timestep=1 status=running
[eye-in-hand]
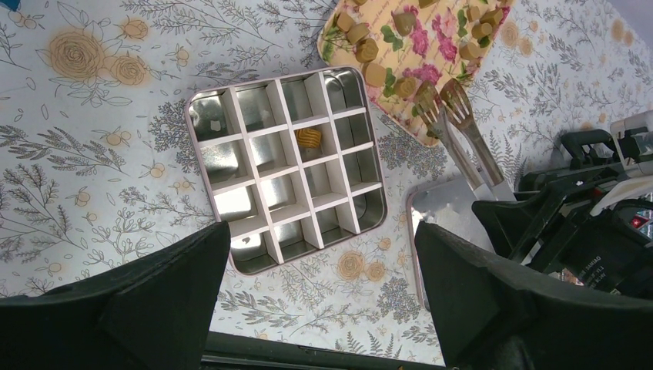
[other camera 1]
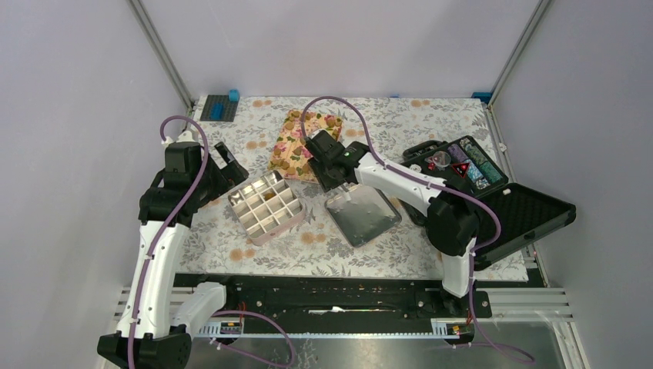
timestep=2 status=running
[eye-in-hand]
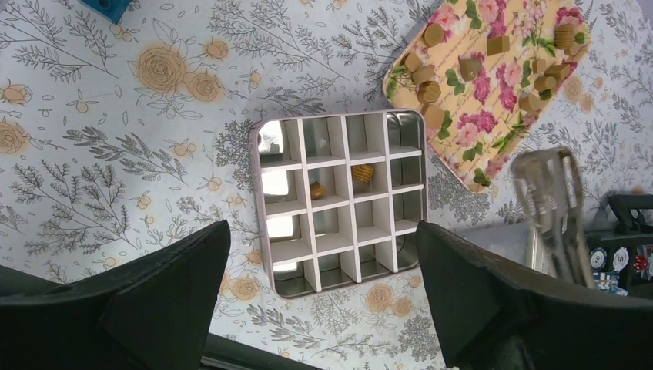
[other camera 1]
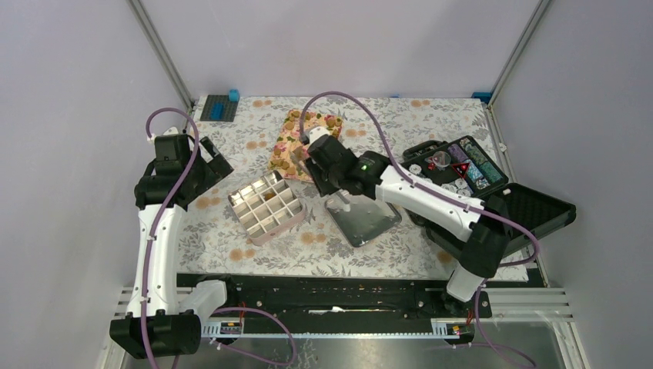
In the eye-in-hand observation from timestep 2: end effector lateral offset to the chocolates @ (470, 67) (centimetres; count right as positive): 18.1
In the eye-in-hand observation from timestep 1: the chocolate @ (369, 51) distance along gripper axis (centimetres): 29.4
